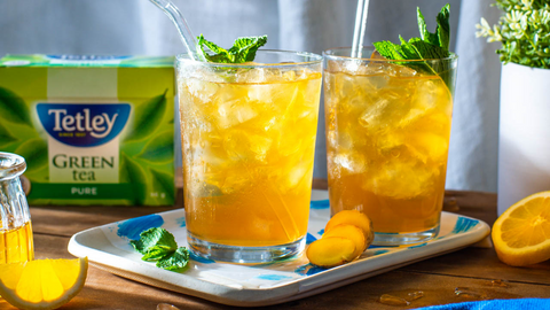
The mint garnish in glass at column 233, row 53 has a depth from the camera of 549 mm.
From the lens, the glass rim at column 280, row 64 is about 525 mm away.
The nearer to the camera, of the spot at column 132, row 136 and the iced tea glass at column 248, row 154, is the iced tea glass at column 248, row 154.
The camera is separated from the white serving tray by 531 mm.
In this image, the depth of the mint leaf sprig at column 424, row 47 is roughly 573 mm.
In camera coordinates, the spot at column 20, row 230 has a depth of 530 mm.
